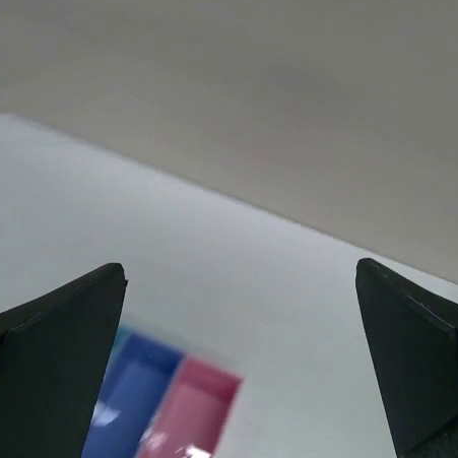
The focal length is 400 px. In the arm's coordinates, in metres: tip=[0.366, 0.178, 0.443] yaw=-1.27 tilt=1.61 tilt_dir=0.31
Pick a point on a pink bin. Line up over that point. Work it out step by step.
Pink bin: pixel (196, 411)
Spot straight below the gripper: below the image
Gap right in the image ≈ 0.003 m
Gap up in the image ≈ 0.070 m
Image right, in the arm's axes = (cos(yaw), sin(yaw)) = (cos(-1.27), sin(-1.27)) = (0.296, -0.955)
Image up, in the arm's axes = (-sin(yaw), cos(yaw)) = (0.955, 0.296)
Move = gap right × image right + gap up × image up = 0.003 × (0.296, -0.955) + 0.070 × (0.955, 0.296) = (0.068, 0.018) m
Target = tip + move = (0.366, 0.178) + (0.068, 0.018) = (0.434, 0.196) m
Length of the move = √(0.068² + 0.018²) = 0.070 m
Lined up already (within 0.02 m)? 0.070 ≥ 0.02, so no
